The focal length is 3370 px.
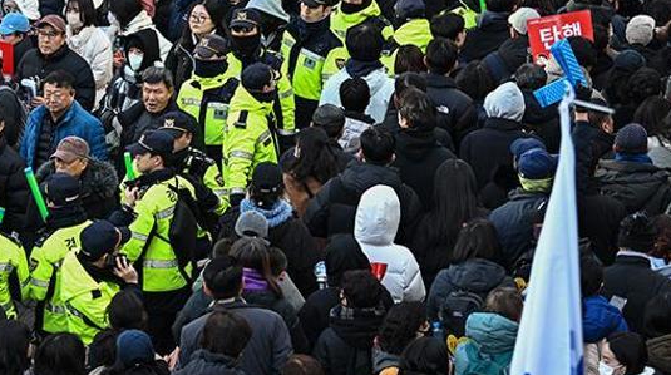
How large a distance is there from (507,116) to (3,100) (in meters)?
4.52

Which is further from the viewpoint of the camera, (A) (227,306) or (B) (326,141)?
(B) (326,141)

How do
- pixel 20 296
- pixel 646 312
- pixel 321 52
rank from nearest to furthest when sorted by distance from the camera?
pixel 646 312 → pixel 20 296 → pixel 321 52

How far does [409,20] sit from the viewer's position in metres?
25.1

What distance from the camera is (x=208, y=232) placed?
1964 cm

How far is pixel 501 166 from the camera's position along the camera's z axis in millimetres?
19799

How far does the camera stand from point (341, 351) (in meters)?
15.8

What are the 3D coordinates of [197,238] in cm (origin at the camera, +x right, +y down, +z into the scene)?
(-79, 29, 1927)

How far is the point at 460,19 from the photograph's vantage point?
23864mm

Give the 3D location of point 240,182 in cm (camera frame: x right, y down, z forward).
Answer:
(-59, -3, 2079)

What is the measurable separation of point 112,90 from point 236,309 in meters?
8.95

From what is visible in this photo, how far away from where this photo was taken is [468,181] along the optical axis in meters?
18.6

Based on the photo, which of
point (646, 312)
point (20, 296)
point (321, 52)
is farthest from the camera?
point (321, 52)

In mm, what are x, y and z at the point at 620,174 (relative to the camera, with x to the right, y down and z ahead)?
(1640, -72, 19446)

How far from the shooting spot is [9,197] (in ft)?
69.2

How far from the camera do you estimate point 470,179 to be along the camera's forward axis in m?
18.6

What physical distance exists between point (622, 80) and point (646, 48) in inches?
85.5

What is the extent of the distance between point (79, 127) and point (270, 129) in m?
1.46

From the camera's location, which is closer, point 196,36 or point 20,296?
point 20,296

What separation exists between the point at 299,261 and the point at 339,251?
152 centimetres

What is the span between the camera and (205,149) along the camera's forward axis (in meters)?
22.5

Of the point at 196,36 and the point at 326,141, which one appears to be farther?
the point at 196,36

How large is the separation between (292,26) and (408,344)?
1060 cm
